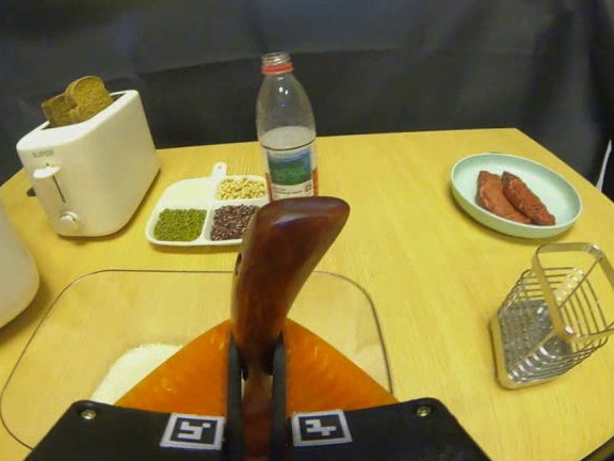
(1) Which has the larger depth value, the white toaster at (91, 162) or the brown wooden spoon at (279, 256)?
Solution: The white toaster.
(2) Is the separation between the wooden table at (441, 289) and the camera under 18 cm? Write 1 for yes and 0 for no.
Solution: 0
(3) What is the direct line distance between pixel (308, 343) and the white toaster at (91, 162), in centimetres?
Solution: Approximately 37.3 cm.
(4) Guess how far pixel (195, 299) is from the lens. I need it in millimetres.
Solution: Approximately 337 mm.
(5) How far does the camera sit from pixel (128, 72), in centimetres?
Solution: Approximately 61.1 cm.
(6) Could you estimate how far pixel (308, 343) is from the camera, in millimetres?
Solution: Approximately 126 mm.
